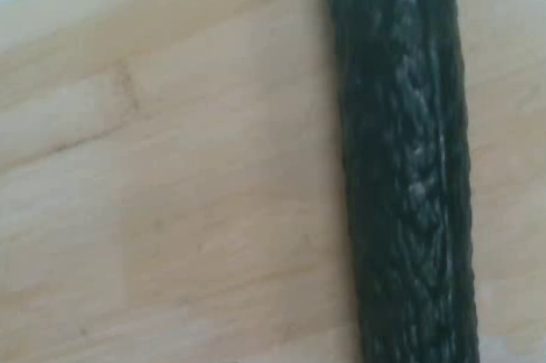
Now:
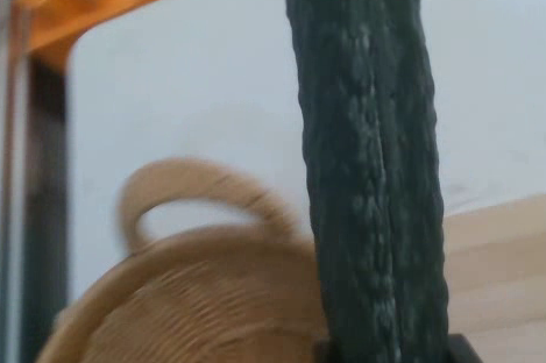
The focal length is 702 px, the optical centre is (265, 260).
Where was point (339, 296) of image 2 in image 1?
moved
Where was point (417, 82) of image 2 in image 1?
moved
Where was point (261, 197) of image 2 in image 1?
out of view
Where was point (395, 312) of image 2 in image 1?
moved
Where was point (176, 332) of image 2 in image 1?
out of view
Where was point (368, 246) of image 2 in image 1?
moved
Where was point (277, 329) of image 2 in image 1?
out of view
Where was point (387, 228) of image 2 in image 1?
moved
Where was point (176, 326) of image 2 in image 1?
out of view
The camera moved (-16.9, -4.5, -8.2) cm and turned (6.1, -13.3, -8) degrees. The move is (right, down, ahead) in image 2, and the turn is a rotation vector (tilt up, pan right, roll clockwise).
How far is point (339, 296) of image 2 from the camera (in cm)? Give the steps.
In image 1: it moved, so can't triangulate
Estimated depth ≈ 16.7 cm
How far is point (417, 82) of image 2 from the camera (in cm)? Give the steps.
In image 1: it moved, so can't triangulate
Estimated depth ≈ 17.0 cm
